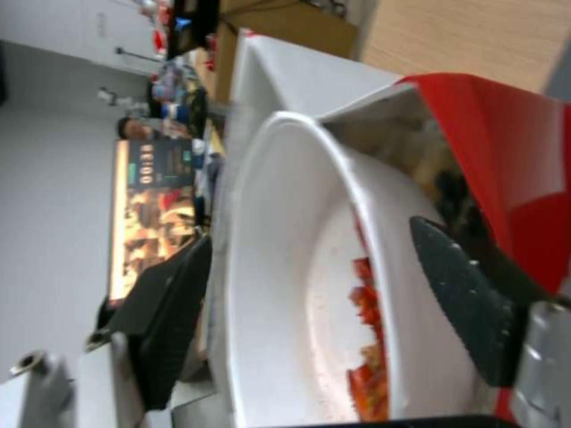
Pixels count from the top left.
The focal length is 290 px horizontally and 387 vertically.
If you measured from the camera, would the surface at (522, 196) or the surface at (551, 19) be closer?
The surface at (522, 196).
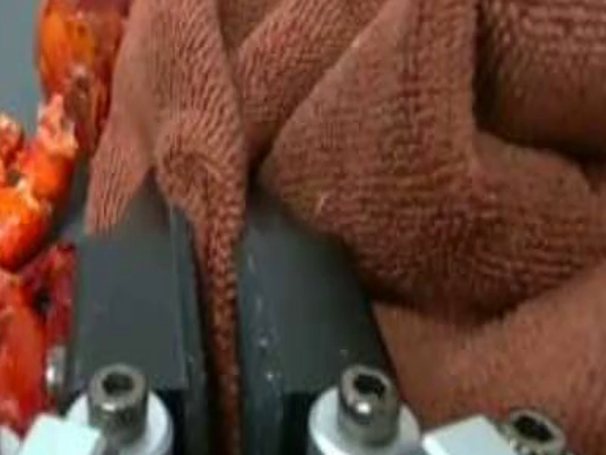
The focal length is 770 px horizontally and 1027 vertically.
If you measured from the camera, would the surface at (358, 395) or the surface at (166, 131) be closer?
The surface at (358, 395).
